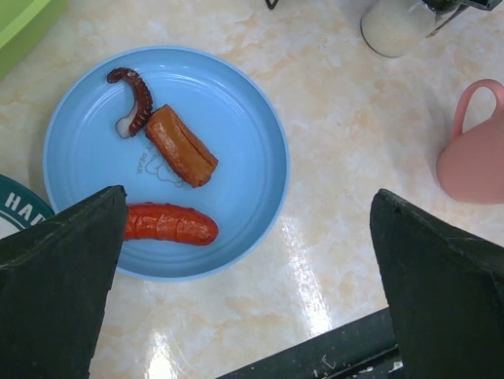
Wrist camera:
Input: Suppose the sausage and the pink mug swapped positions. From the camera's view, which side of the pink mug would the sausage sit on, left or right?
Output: right
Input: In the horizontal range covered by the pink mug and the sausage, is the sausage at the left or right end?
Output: left
